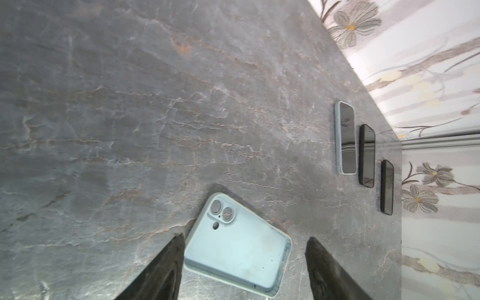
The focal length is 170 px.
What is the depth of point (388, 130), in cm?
59.0
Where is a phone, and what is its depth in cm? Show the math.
Position in the image: (345, 136)
Opposite edges: (343, 102), (347, 174)
Size in the image = sqrt((347 - 343)**2 + (174 - 102)**2) = 72 px
Physical size ~ 15.0 cm
Distance from the camera = focal length * physical size / size in the image = 170 * 15.0 / 72 = 35.4 cm
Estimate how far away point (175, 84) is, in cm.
17.6
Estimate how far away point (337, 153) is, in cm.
36.0
